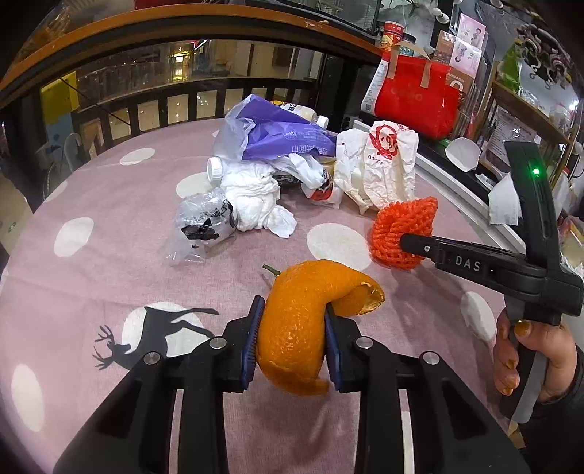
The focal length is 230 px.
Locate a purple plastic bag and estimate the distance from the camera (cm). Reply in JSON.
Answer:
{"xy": [281, 135], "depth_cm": 20.2}

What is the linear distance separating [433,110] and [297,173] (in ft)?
1.882

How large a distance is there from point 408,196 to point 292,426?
281 millimetres

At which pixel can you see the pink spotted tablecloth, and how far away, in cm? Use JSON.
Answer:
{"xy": [110, 263], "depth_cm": 16.5}

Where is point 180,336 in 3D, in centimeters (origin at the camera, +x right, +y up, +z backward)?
(-8.2, -6.7, -14.0)

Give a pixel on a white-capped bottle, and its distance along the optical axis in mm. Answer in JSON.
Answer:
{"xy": [215, 170], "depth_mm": 215}

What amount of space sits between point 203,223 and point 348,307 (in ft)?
0.410

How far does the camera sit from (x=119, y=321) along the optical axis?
0.133m

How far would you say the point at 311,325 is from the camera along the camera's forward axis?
0.087 meters

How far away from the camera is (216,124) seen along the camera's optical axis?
1.448 feet

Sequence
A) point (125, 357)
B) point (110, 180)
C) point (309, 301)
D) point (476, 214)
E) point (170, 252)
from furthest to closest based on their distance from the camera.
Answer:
1. point (476, 214)
2. point (110, 180)
3. point (170, 252)
4. point (125, 357)
5. point (309, 301)

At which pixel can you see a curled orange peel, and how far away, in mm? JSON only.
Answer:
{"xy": [296, 328], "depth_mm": 84}

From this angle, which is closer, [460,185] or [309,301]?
[309,301]

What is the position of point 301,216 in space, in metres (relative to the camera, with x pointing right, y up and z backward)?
(0.010, 0.033, -0.256)

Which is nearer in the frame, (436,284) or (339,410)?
(339,410)

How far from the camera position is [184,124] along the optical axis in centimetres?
43.5

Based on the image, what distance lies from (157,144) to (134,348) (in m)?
0.383

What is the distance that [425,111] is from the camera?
487 millimetres

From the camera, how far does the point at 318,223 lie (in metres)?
0.251

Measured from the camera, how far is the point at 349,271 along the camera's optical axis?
4.80 inches

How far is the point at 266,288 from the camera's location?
0.183m
